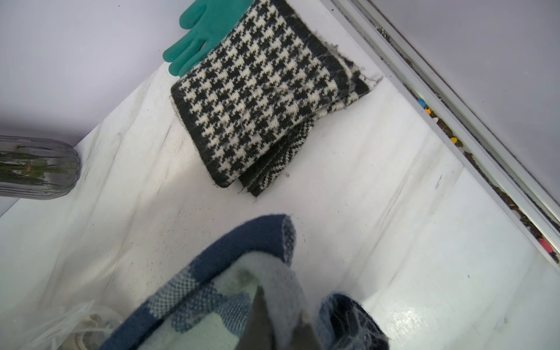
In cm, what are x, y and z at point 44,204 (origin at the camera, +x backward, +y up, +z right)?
(-40.0, -6.4, -47.5)

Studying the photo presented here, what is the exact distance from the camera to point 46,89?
1.022 feet

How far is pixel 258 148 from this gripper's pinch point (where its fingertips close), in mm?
170

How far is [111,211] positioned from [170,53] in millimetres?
278

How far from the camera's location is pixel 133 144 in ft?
1.17

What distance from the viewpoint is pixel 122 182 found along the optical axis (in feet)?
1.16

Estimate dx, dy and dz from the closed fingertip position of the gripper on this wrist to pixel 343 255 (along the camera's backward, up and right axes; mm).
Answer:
(-150, -47, 84)

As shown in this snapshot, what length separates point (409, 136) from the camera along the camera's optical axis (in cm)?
24.2

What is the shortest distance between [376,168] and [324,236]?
0.10m

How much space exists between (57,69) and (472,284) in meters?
0.61

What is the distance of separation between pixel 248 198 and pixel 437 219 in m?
0.23

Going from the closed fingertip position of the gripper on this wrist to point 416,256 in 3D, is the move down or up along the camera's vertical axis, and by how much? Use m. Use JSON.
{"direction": "down", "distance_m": 0.040}

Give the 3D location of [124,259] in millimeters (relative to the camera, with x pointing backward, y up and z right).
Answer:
(-332, -139, -257)

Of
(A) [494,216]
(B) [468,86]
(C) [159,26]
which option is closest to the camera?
(A) [494,216]

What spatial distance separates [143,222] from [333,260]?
0.31 m

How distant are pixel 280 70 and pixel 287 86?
2.6 cm

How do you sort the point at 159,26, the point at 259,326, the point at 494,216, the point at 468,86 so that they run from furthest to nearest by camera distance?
the point at 159,26, the point at 468,86, the point at 494,216, the point at 259,326

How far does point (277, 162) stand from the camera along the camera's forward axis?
262 mm

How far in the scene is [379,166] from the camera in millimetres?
246

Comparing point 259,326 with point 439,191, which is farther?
point 439,191

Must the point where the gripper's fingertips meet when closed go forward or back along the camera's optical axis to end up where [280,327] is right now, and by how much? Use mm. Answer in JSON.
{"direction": "back", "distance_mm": 32}

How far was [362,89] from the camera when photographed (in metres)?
0.25

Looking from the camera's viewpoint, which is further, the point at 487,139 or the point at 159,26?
the point at 159,26

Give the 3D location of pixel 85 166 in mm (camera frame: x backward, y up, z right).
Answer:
(-380, 9, -371)

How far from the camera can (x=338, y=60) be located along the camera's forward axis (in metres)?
0.23

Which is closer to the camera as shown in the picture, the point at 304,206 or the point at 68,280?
the point at 304,206

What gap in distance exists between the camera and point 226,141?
0.847 ft
